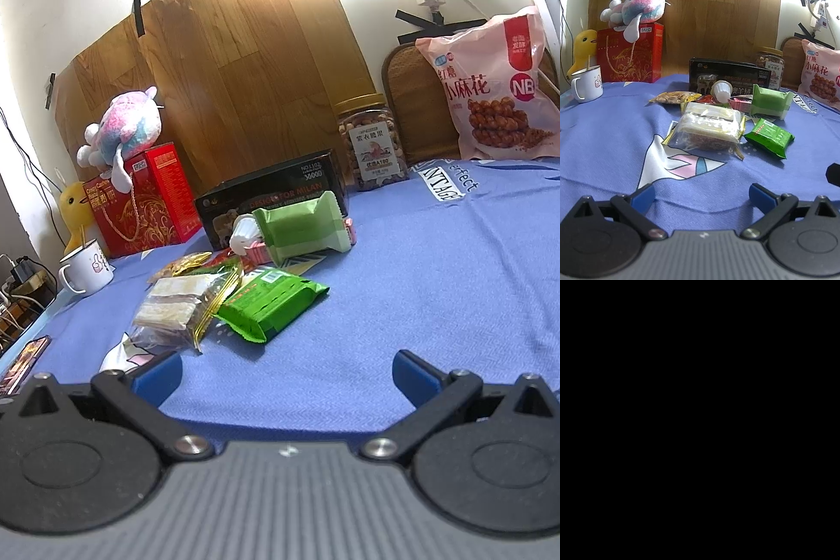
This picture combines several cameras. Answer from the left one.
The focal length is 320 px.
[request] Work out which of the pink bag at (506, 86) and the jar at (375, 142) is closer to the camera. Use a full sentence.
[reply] Between the pink bag at (506, 86) and the jar at (375, 142), the lens is nearest to the pink bag.
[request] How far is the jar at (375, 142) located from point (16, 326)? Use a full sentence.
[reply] Measured in 3D, the distance from the jar at (375, 142) to point (16, 326) is 905 millimetres.
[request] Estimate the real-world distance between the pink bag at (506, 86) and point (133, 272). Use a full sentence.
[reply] The pink bag at (506, 86) and point (133, 272) sit about 667 millimetres from each other.
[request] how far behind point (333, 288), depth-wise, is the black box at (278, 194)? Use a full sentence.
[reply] The camera's distance to the black box at (278, 194) is greater than its distance to point (333, 288) by 135 millimetres.
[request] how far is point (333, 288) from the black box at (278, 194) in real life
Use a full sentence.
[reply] The direct distance between the black box at (278, 194) and point (333, 288) works out to 185 millimetres.
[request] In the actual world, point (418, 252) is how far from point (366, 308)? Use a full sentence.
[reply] Going straight from point (418, 252) to point (366, 308) covers 80 millimetres.
